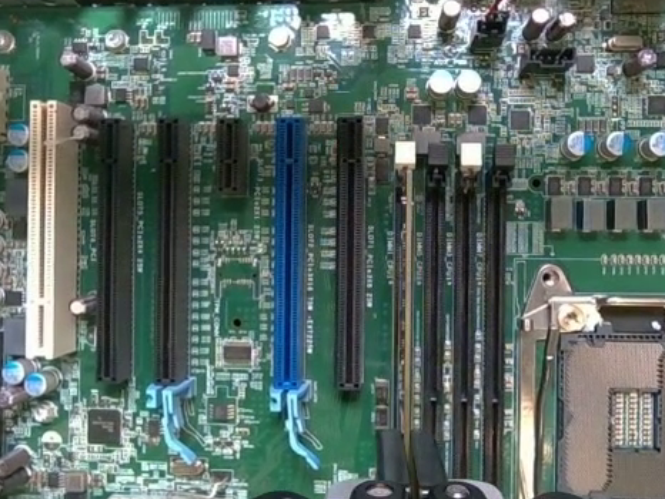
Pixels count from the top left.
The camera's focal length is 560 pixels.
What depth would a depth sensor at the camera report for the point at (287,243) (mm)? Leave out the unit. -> 191
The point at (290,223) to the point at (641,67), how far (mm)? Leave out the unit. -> 126
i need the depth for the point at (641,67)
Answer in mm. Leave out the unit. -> 175
